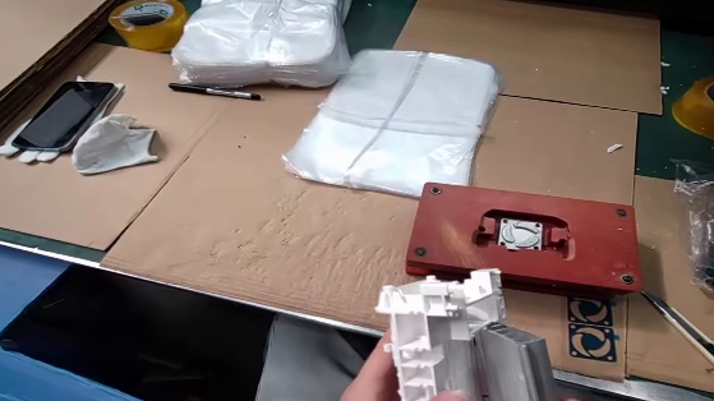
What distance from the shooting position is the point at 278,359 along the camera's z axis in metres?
0.571

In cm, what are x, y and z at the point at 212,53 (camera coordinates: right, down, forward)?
(-18.6, -25.7, 57.9)

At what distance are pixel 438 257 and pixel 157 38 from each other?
0.622 metres

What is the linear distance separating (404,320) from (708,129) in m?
0.553

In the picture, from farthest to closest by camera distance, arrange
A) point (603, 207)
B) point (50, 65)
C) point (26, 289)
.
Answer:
1. point (50, 65)
2. point (26, 289)
3. point (603, 207)

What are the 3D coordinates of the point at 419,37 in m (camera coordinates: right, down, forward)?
(0.100, -0.335, 0.647)

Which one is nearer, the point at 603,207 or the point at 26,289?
the point at 603,207

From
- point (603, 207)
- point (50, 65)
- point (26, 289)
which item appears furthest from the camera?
point (50, 65)

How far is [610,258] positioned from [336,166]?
0.319 meters

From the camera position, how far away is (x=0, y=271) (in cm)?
51.2

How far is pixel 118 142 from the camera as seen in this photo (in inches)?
21.39

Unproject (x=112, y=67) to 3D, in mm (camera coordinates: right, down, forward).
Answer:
(-359, -262, 667)

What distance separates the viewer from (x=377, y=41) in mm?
655

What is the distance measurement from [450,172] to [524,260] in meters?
0.178

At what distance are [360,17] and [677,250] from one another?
0.648m

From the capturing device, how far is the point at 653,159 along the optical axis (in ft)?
1.608

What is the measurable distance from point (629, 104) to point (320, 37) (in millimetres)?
435

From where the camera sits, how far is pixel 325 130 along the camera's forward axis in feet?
1.777

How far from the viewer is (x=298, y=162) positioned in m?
0.511

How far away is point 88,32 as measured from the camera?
26.94 inches

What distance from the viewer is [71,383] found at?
1.377 feet

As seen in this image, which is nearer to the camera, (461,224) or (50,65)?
(461,224)
